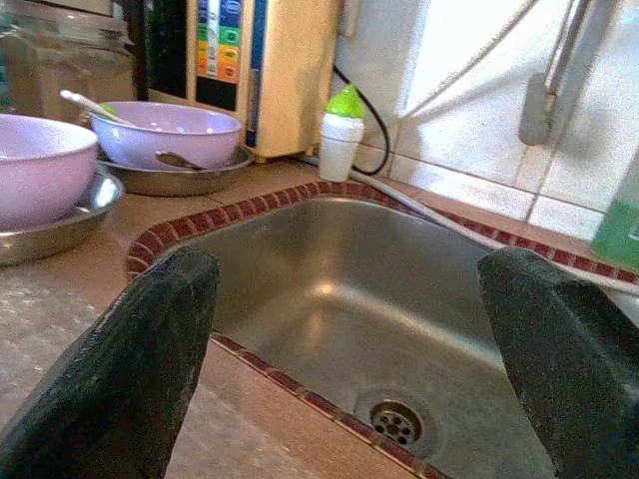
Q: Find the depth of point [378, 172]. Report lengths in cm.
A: The depth is 56 cm.
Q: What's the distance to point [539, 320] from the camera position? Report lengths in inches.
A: Maybe 3 in.
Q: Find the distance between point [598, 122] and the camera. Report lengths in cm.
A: The camera is 43 cm from point [598, 122].
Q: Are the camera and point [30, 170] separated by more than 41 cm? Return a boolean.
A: false
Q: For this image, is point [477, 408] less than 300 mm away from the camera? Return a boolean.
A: false
